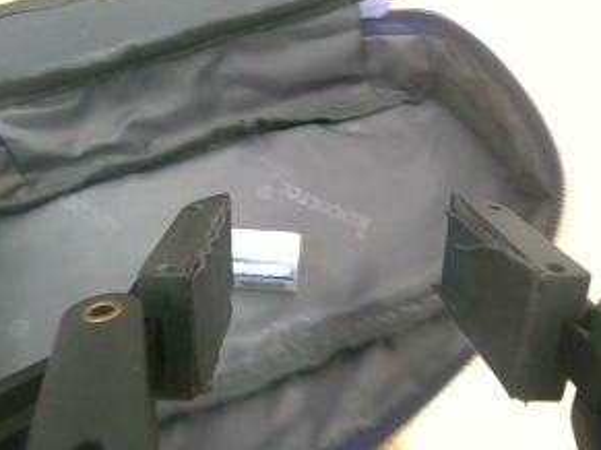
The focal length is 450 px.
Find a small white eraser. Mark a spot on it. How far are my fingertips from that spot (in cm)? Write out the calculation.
Where the fingertips would meet: pixel (336, 228), depth ≈ 11.2 cm
Small white eraser: pixel (267, 248), depth ≈ 14.9 cm
Ahead = object depth − fingertip depth = 14.9 − 11.2 = 3.7 cm
Right of the fingertips ≈ -2.0 cm
Down from the fingertips ≈ 0.9 cm
Distance = √(ahead² + right² + down²) = √(3.7² + (-2.0)² + 0.9²) = 4.3 cm
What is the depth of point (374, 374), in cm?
12.9
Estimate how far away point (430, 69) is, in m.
0.188
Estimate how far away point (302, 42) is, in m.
0.186
